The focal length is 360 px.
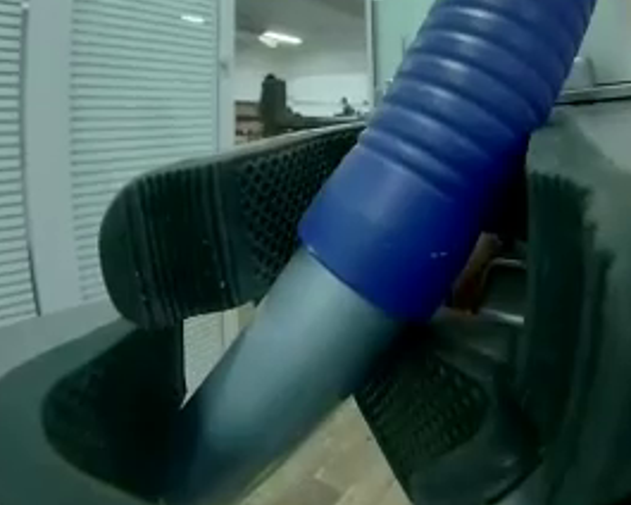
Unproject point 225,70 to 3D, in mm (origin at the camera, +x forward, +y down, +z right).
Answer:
(861, -482, -241)

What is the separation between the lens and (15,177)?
56.6cm

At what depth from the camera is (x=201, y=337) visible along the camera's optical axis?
1.08 meters

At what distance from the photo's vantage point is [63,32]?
1.699 ft

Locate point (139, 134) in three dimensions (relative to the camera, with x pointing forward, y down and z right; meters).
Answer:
(0.744, -0.255, -0.411)

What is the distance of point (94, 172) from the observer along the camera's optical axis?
0.69 metres

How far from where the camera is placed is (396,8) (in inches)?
54.30

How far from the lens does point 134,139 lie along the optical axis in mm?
737

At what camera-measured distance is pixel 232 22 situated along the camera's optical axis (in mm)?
825

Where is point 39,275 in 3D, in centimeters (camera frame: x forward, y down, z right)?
(66.7, 8.9, -57.6)

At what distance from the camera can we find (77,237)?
70.8cm

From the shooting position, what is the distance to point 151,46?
68.3 centimetres
